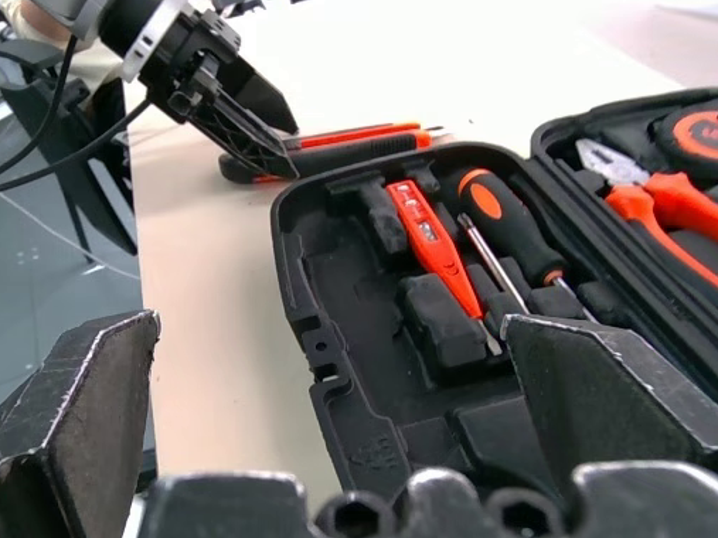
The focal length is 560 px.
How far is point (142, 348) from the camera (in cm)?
9.5
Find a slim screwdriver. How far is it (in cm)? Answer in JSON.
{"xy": [497, 213], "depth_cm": 27.6}
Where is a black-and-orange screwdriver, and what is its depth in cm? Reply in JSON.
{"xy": [435, 251], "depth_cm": 26.5}
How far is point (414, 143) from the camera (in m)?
0.370
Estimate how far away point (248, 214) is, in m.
0.346
